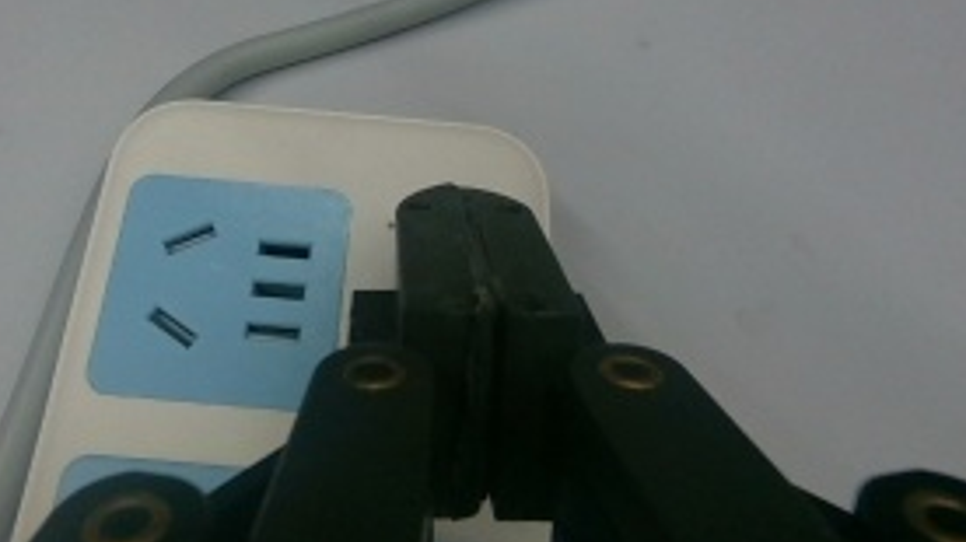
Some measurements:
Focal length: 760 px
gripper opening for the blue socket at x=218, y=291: 3.2 cm
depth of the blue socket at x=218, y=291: 10.9 cm
